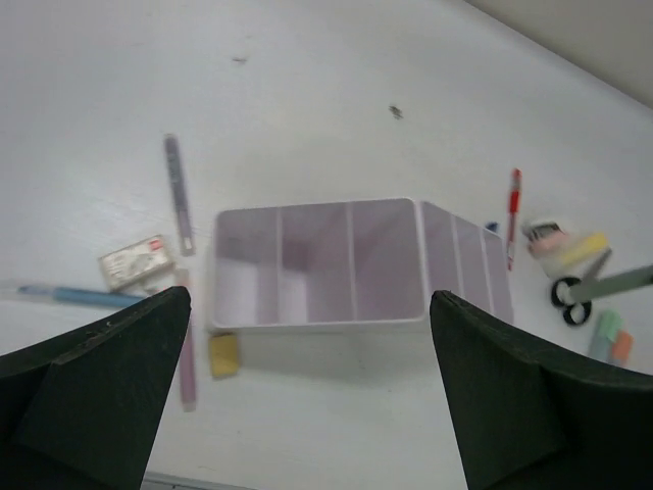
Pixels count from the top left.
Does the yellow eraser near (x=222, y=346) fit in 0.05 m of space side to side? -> Yep
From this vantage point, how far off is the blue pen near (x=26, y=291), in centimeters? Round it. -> 32 cm
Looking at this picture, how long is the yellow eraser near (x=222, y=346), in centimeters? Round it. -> 3 cm
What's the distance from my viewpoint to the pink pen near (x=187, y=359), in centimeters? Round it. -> 34 cm
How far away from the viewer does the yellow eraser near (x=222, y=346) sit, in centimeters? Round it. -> 35 cm
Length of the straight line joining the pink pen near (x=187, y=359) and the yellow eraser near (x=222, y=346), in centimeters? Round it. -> 3 cm
